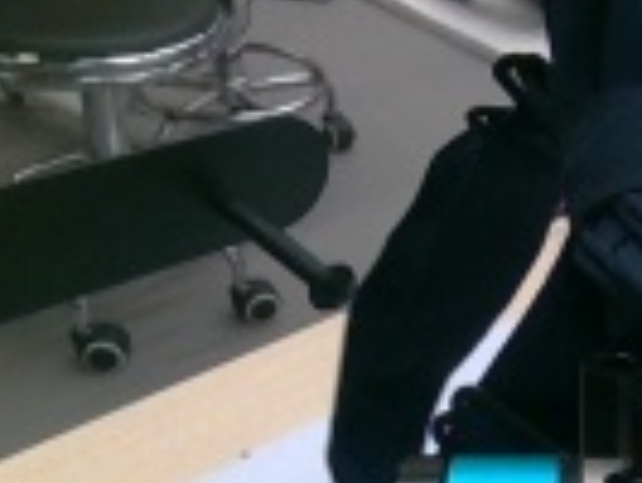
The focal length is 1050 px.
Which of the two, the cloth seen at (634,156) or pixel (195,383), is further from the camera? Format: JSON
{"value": "pixel (195,383)"}

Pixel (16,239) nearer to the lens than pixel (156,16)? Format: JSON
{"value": true}

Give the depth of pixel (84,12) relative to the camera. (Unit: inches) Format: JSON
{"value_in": 54.1}

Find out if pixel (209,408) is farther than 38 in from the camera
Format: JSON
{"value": false}

